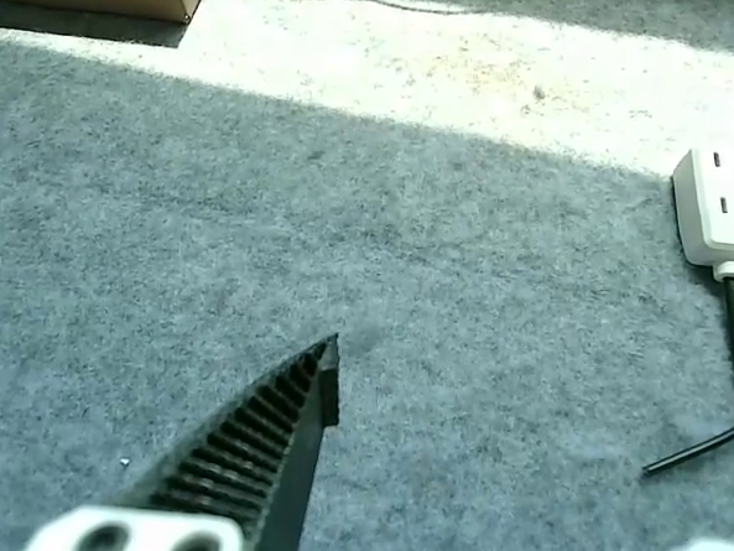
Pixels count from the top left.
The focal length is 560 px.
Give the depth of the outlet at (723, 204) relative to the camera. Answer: 217 millimetres
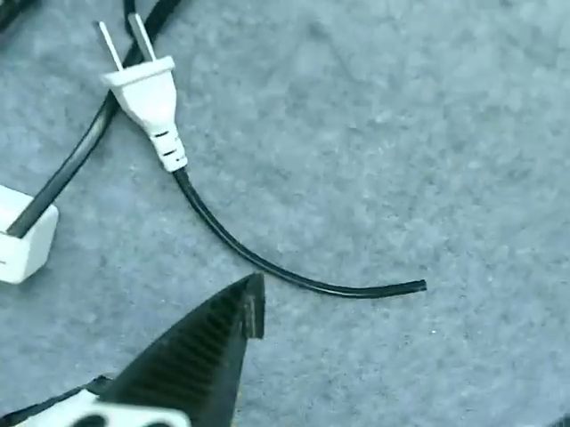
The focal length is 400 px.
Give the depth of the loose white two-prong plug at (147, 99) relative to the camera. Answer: 138 millimetres
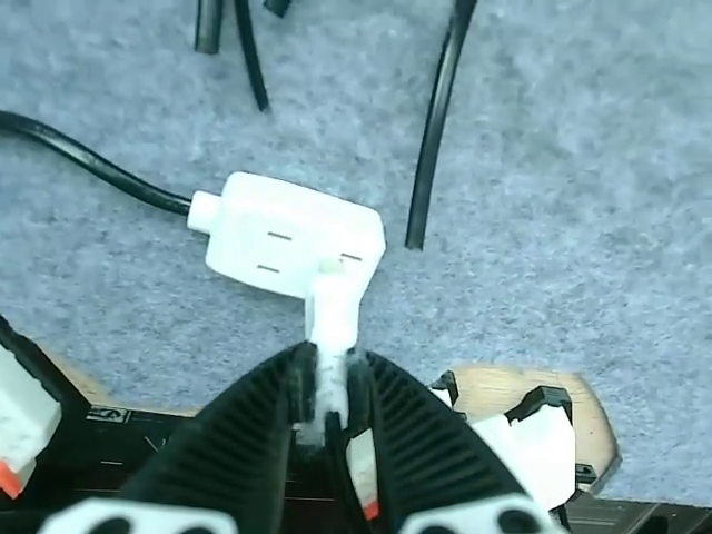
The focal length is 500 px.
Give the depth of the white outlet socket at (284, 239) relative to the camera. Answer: 140 millimetres
